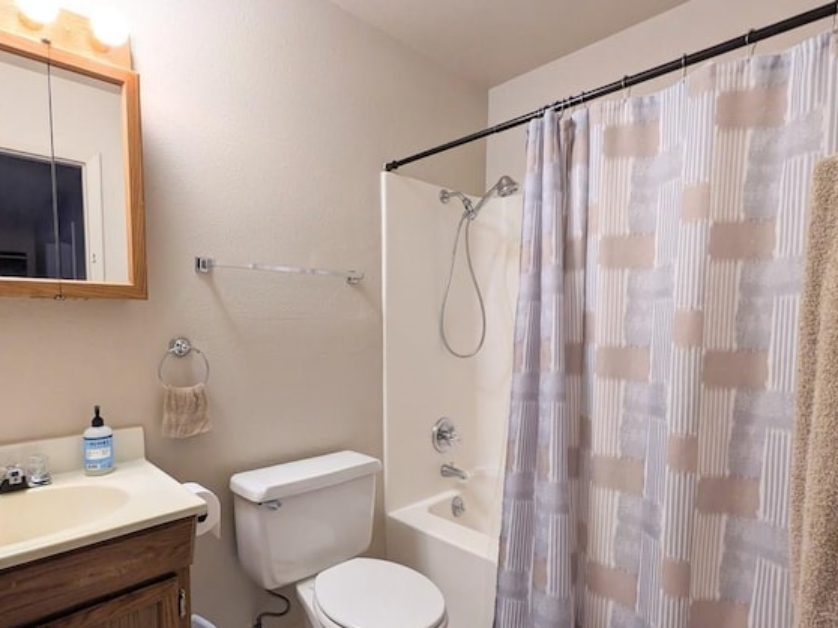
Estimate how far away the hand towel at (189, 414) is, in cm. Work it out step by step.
Edges: (185, 386), (185, 438)
Physical size ≈ 16.1 cm
Size in pixels = 438 − 386 = 52 px
Focal length ≈ 480 px
Distance from the camera = focal length × physical size / size in pixels = 480 × 16.1 / 52 = 148.6 cm
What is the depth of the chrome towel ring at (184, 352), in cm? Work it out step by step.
Edges: (157, 368), (210, 368)
Physical size ≈ 16.9 cm
Size in pixels = 210 − 157 = 53 px
Distance from the camera = focal length × physical size / size in pixels = 480 × 16.9 / 53 = 153.1 cm
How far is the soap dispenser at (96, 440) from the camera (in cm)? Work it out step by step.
Edges: (96, 405), (99, 475)
Physical size ≈ 19.0 cm
Size in pixels = √((99 − 96)² + (475 − 405)²) = 70 px
Distance from the camera = focal length × physical size / size in pixels = 480 × 19.0 / 70 = 130.3 cm
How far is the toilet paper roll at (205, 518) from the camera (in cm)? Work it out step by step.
Edges: (198, 483), (212, 536)
Physical size ≈ 15.0 cm
Size in pixels = √((212 − 198)² + (536 − 483)²) = 55 px
Distance from the camera = focal length × physical size / size in pixels = 480 × 15.0 / 55 = 130.9 cm
